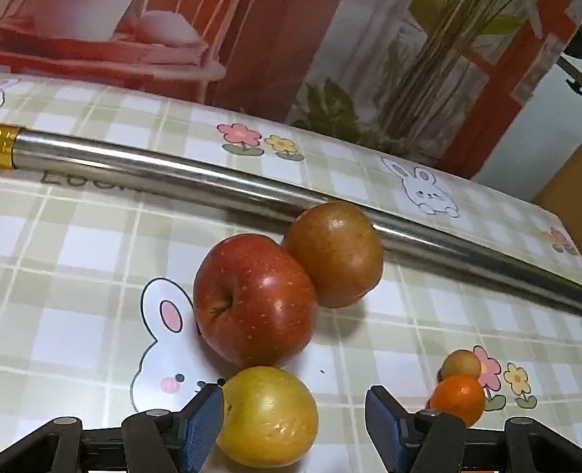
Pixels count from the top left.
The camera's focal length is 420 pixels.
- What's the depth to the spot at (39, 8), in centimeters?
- 41.3 cm.
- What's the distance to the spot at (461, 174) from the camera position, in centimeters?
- 74.3 cm.
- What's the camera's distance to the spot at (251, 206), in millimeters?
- 285 mm.
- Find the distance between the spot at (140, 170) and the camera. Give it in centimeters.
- 26.3 cm.
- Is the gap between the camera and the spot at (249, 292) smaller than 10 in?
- Yes.
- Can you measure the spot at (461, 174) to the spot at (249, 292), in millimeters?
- 669 mm.
